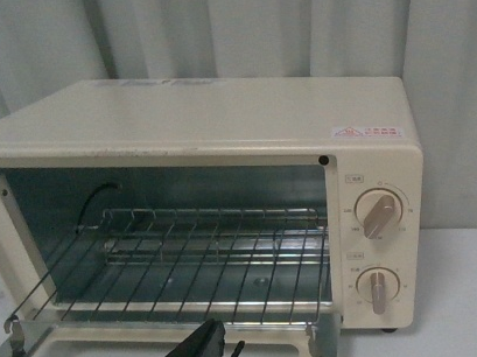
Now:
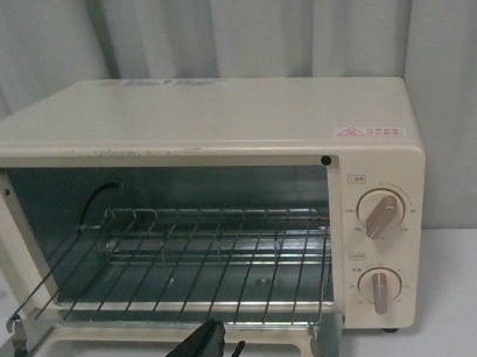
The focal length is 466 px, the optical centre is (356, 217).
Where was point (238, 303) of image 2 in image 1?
[236, 303]
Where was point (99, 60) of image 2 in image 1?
[97, 60]
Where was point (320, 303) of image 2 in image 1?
[318, 303]
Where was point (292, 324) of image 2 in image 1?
[290, 324]
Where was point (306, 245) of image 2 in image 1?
[304, 245]
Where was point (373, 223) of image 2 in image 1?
[371, 223]
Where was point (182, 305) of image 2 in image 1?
[180, 305]
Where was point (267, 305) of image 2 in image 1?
[265, 305]
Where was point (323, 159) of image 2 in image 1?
[321, 159]
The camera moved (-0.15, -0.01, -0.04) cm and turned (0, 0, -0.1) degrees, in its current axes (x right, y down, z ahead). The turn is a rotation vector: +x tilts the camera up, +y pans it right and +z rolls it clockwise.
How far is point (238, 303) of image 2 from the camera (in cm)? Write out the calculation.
Same point in image 1: (236, 303)
Lens distortion: small
With the camera's turn undone = (236, 303) rotated by (0, 0, 0.1) degrees = (236, 303)
Parallax in x = 236 - 238 = -2 px, too small to triangulate
Estimated depth ≈ 41.0 cm
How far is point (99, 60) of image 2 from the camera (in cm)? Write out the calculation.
Same point in image 1: (97, 60)
Lens distortion: small
With the camera's turn undone = (97, 60) rotated by (0, 0, 0.1) degrees = (97, 60)
Parallax in x = 97 - 99 = -2 px, too small to triangulate
Estimated depth ≈ 50.0 cm
